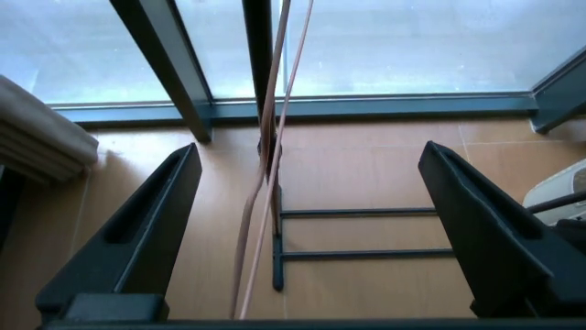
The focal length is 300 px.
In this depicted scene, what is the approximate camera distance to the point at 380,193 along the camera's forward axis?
124.7 cm

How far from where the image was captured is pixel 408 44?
1.08m

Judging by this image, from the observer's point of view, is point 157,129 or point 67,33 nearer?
point 67,33

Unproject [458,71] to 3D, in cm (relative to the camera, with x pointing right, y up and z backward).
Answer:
(70.0, 39.6, -124.4)

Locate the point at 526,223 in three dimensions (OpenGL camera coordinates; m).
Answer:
(0.109, -0.027, -0.137)

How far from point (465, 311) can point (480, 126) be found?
806mm

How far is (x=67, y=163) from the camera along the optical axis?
1164 mm

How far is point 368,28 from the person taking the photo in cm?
99.8

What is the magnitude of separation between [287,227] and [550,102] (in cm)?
125.2

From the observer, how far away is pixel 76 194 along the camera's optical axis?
1.24m

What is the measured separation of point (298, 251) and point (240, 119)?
0.62m

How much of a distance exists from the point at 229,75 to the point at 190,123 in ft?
0.81

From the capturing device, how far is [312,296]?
3.627 ft

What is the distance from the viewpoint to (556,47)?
1.13 metres

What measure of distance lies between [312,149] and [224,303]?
2.314 feet

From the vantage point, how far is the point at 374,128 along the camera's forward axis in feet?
4.46

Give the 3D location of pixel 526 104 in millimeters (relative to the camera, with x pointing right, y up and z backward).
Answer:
(1080, 278, -1356)

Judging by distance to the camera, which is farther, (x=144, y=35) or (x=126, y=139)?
(x=126, y=139)

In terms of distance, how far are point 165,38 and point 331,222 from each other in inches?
33.97

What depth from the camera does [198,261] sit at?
1.15 m
